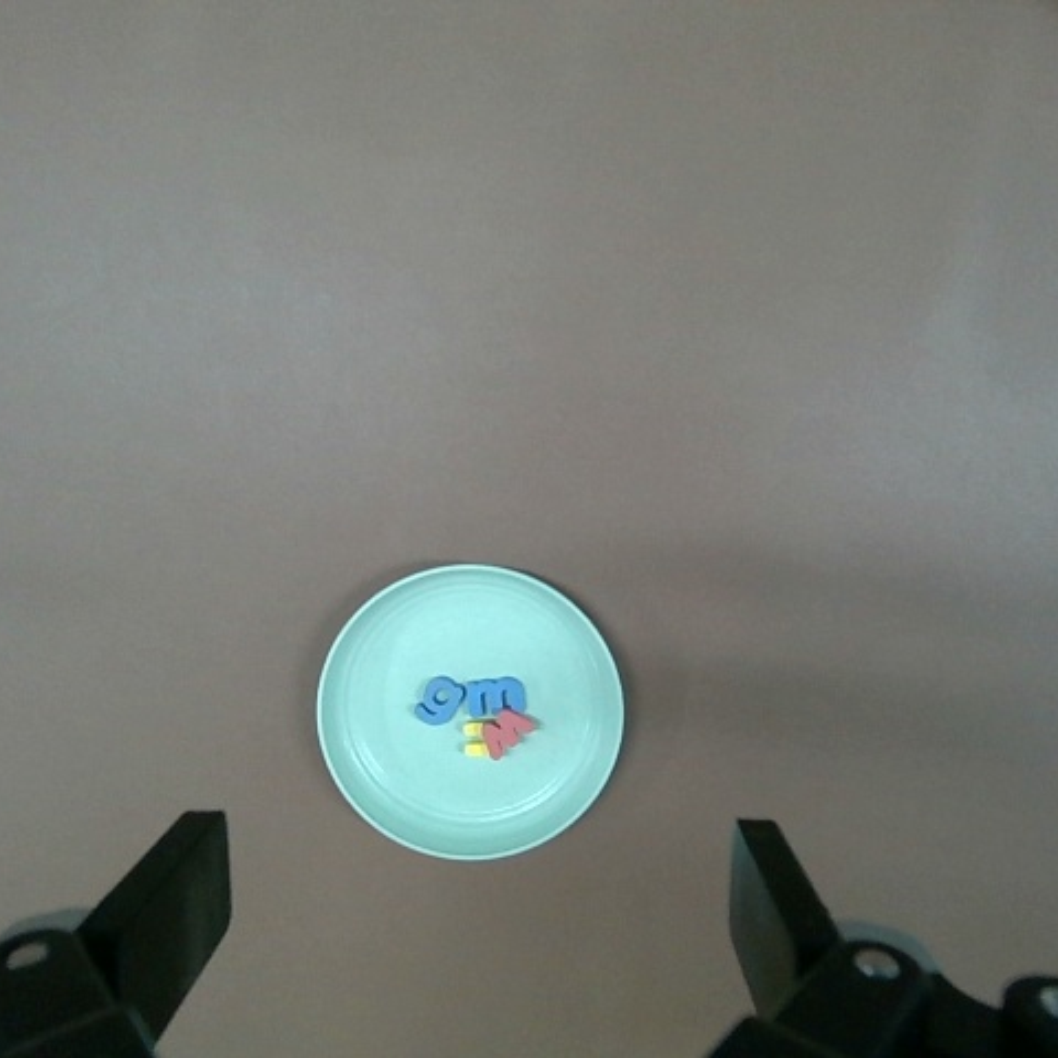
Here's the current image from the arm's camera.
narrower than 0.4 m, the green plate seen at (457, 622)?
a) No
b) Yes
b)

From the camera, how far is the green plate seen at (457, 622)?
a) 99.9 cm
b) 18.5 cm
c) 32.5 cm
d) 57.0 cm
d)

